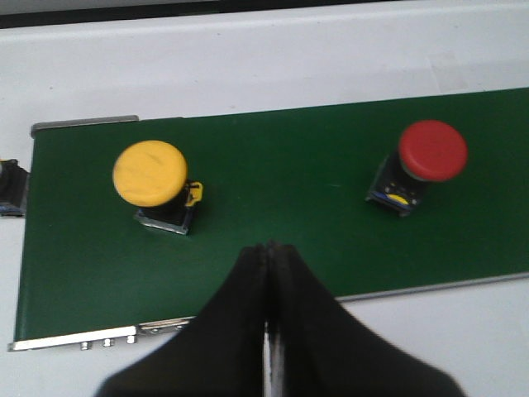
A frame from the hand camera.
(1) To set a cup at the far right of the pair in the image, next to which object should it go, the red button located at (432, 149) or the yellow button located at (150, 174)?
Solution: the red button
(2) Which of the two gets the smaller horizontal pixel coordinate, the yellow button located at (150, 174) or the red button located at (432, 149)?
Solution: the yellow button
